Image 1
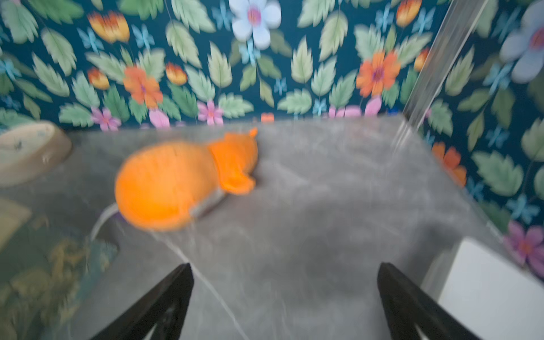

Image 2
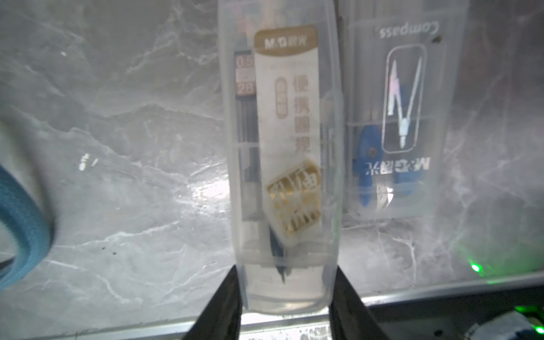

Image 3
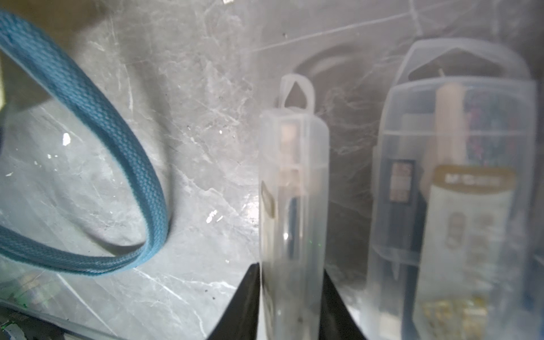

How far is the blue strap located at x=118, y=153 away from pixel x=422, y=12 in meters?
0.144 m
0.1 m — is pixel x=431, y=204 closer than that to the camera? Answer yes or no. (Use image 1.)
no
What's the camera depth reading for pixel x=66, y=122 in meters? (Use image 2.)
0.102 m
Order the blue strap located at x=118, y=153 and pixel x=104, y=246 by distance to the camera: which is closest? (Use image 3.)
the blue strap located at x=118, y=153
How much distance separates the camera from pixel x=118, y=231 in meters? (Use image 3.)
0.159 m
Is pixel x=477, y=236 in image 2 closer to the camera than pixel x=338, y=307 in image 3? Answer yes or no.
no
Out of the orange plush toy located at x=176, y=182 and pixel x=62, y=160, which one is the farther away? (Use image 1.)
pixel x=62, y=160
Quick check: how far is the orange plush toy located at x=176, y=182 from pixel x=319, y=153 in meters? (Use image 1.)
0.238 m
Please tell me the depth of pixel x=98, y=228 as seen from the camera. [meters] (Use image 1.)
0.266 m
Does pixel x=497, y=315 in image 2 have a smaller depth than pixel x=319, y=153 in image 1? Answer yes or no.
yes
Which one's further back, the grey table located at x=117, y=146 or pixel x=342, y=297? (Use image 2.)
the grey table located at x=117, y=146
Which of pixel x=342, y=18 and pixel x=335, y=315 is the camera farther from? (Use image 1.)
pixel x=342, y=18
